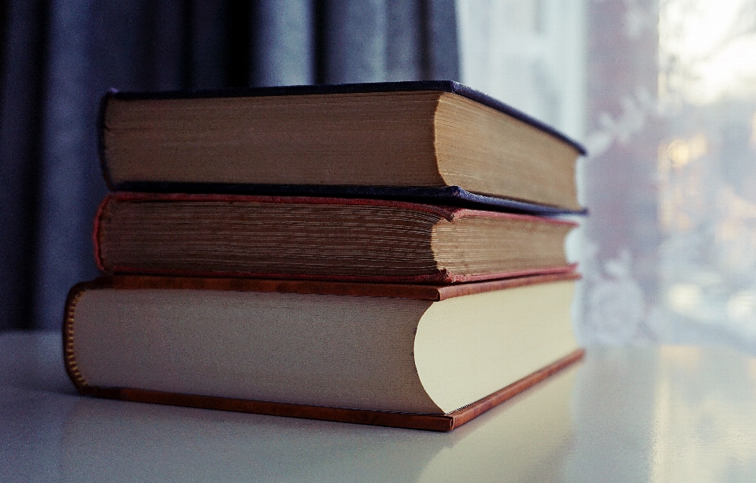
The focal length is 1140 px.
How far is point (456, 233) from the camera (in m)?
0.453
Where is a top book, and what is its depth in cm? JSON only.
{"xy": [340, 144], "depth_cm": 45.2}
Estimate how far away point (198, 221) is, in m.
0.475
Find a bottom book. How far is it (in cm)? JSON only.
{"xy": [319, 344], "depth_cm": 44.6}
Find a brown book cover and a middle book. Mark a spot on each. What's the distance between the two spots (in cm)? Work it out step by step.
Brown book cover: pixel (307, 288), depth ≈ 44.8 cm
Middle book: pixel (322, 239), depth ≈ 45.2 cm
Difference across the image ≈ 2.0 cm
Depth difference = 45.2 - 44.8 = 0.4 cm
Distance = √(difference across the image² + depth difference²) = √(2.0² + 0.4²) = 2.0 cm
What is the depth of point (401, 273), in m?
0.439
